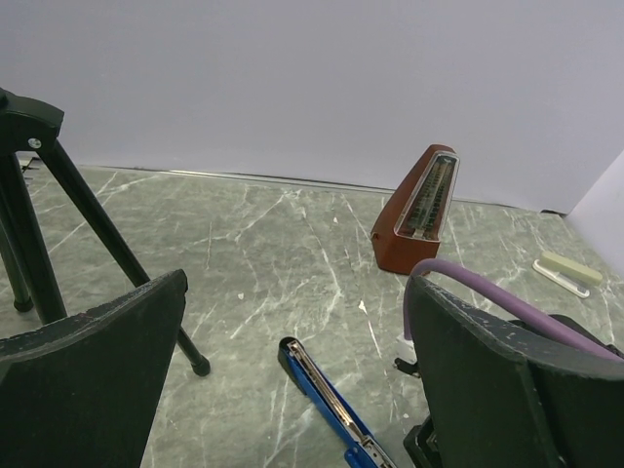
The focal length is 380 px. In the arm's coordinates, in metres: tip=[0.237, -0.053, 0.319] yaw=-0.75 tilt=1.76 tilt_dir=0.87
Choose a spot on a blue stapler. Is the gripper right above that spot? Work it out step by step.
Blue stapler: pixel (365, 453)
Going straight down, the gripper lands: below the image
Gap right in the image ≈ 0.131 m
Gap up in the image ≈ 0.055 m
Image right, in the arm's axes = (cos(yaw), sin(yaw)) = (cos(-0.75), sin(-0.75)) = (0.732, -0.682)
Image up, in the arm's axes = (-sin(yaw), cos(yaw)) = (0.682, 0.732)
Move = gap right × image right + gap up × image up = 0.131 × (0.732, -0.682) + 0.055 × (0.682, 0.732) = (0.133, -0.049) m
Target = tip + move = (0.237, -0.053) + (0.133, -0.049) = (0.370, -0.102) m
Length of the move = √(0.133² + (-0.049)²) = 0.142 m
Lined up (within 0.02 m)? 0.142 ≥ 0.02, so no
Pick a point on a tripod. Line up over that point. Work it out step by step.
Tripod: pixel (31, 122)
Going straight down, the gripper lands: below the image
Gap right in the image ≈ -0.146 m
Gap up in the image ≈ 0.086 m
Image right, in the arm's axes = (cos(yaw), sin(yaw)) = (cos(-0.75), sin(-0.75)) = (0.732, -0.682)
Image up, in the arm's axes = (-sin(yaw), cos(yaw)) = (0.682, 0.732)
Move = gap right × image right + gap up × image up = -0.146 × (0.732, -0.682) + 0.086 × (0.682, 0.732) = (-0.048, 0.163) m
Target = tip + move = (0.237, -0.053) + (-0.048, 0.163) = (0.189, 0.110) m
Length of the move = √((-0.048)² + 0.163²) = 0.170 m
Lined up to begin with (within 0.02 m)? 0.170 ≥ 0.02, so no
